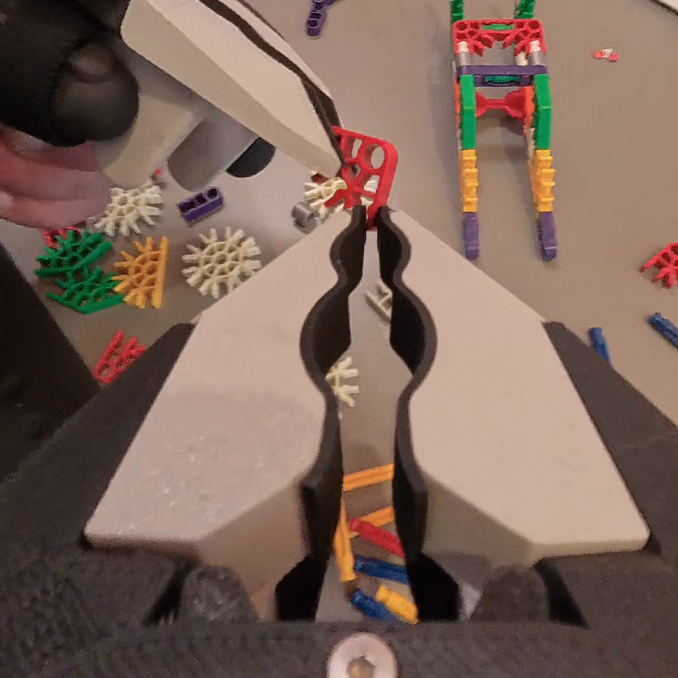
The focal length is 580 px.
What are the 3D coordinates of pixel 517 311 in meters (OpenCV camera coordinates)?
(0.030, -0.005, 0.096)

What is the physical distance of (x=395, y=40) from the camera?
343 millimetres

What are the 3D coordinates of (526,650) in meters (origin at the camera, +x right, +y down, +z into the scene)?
(0.017, 0.027, 0.054)

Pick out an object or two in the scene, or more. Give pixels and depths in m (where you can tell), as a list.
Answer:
- red connector [369,164]
- grey table [652,189]: 0.293 m

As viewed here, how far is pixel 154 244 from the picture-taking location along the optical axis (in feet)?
0.979

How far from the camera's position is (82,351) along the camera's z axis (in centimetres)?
28.3

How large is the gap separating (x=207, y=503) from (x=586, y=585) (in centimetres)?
4.2

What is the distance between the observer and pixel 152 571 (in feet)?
0.213

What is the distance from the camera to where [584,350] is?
0.088 m

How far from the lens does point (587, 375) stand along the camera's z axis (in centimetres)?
8.4

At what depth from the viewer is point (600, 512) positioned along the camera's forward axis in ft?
0.223

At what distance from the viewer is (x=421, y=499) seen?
0.073 metres
